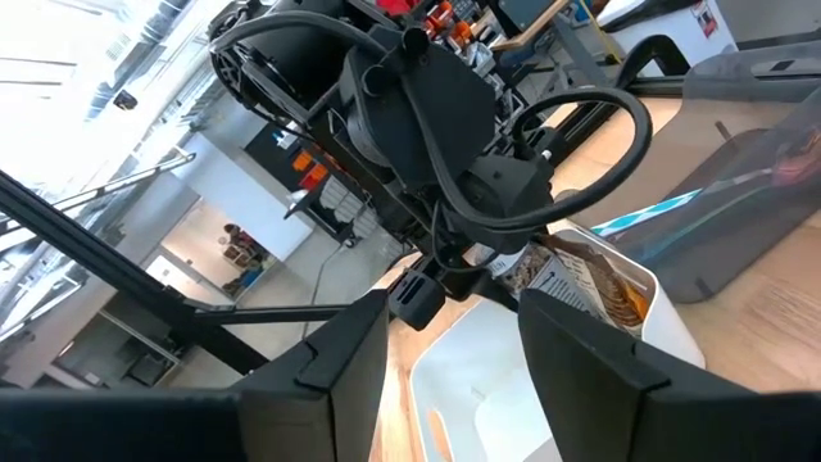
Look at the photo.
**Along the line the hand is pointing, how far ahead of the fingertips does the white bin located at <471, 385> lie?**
18.8 cm

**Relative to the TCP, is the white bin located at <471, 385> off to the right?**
yep

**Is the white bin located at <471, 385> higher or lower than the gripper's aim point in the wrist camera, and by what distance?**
down 18.9 cm

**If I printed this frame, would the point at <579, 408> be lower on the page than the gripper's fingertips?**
yep

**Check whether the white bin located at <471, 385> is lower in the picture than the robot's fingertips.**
yep

